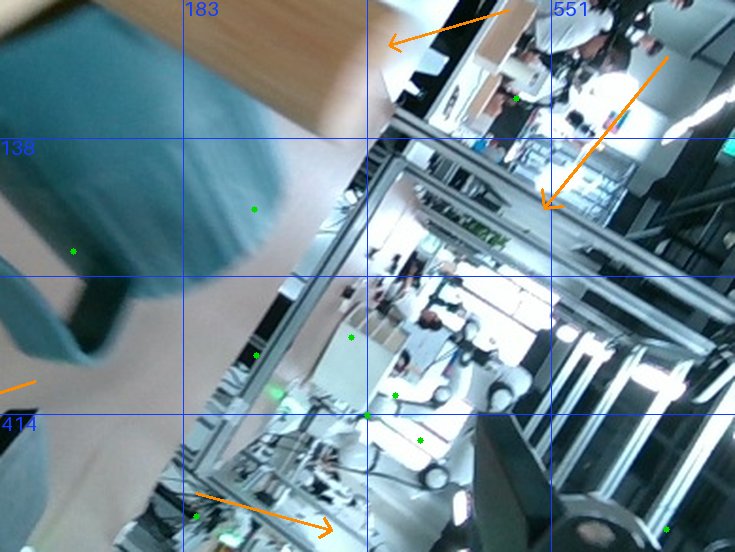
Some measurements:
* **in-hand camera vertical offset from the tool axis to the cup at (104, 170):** Up: 0.064m.
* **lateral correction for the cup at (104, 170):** Left: 0.032m.
